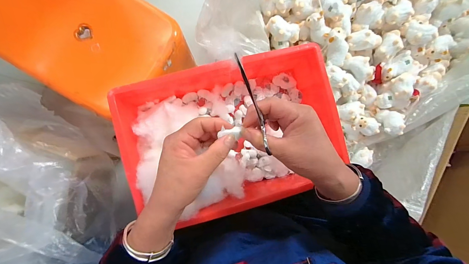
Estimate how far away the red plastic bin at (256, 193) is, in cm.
39.6
